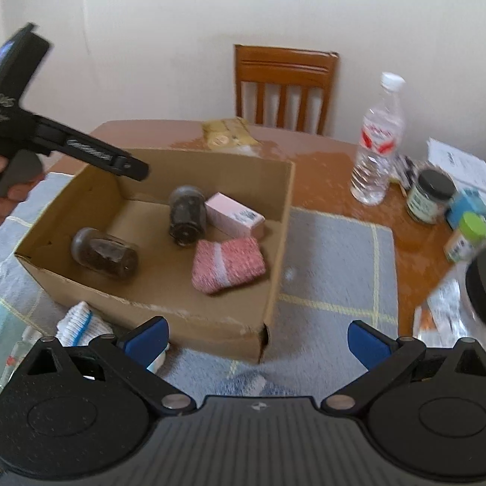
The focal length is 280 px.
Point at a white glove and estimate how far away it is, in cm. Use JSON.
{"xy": [78, 322], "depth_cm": 20.9}
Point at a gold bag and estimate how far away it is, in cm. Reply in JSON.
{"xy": [229, 133], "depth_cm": 44.4}
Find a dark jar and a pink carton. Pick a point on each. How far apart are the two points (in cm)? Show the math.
Dark jar: at (187, 215), depth ~ 34.1 cm
Pink carton: at (237, 219), depth ~ 34.5 cm
Offset across the image ~ 6.3 cm
Depth offset = 34.5 - 34.1 = 0.4 cm
Total distance = sqrt(offset across the image**2 + depth offset**2) = sqrt(6.3**2 + 0.4**2) = 6.3 cm
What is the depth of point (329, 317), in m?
0.304
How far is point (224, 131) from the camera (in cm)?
44.8
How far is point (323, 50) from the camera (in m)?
0.786
